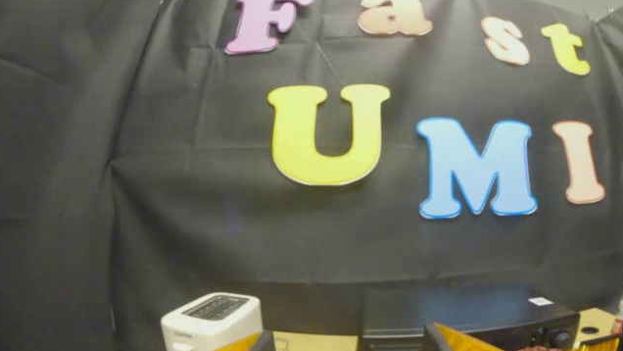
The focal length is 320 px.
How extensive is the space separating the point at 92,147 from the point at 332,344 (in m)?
0.918

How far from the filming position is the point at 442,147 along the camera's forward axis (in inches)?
32.98

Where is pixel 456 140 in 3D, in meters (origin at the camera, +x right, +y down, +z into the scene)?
(0.420, -0.120, 0.836)

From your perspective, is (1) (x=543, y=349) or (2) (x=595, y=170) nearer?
(1) (x=543, y=349)

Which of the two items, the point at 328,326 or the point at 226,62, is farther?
the point at 226,62

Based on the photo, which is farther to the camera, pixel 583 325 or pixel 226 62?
pixel 226 62

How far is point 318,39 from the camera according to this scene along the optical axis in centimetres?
96.1

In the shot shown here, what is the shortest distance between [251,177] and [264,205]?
95mm

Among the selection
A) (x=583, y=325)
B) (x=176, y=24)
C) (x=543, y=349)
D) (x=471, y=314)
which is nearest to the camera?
(x=543, y=349)

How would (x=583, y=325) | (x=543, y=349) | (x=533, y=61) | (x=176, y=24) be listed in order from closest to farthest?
(x=543, y=349), (x=583, y=325), (x=533, y=61), (x=176, y=24)

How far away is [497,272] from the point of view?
2.420 feet

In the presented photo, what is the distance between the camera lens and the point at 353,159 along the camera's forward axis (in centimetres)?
85.1

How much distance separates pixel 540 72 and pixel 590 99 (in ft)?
0.841

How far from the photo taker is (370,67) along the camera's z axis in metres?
0.917

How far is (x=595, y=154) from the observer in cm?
76.2

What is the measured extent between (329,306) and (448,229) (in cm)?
40.6

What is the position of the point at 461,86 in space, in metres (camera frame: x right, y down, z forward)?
(0.466, -0.326, 0.873)

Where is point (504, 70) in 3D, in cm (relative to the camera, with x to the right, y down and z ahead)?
(65.0, -42.5, 87.1)

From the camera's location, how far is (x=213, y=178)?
869mm

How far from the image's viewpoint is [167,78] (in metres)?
0.952

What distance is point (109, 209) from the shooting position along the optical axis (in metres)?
0.808

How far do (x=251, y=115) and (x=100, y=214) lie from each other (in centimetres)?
56.8

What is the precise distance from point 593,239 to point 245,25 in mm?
1482
